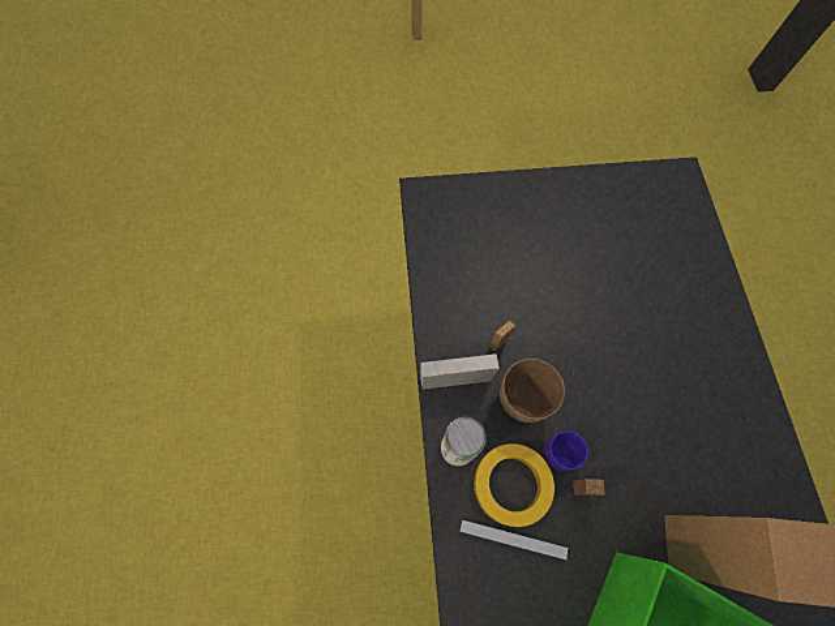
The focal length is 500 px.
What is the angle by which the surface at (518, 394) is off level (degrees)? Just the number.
0
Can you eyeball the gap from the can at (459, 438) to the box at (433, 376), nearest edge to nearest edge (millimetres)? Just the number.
72
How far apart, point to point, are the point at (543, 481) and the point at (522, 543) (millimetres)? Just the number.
91
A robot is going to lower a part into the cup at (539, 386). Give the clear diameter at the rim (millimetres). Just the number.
85
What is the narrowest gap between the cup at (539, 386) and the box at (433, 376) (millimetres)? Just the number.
13
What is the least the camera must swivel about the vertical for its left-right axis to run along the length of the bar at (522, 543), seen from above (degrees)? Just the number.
14
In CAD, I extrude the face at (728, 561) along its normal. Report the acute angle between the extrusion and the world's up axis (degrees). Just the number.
90
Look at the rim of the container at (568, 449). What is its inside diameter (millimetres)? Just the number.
51
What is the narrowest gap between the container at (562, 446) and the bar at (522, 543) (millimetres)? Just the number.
103
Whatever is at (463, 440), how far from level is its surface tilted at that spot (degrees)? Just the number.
0
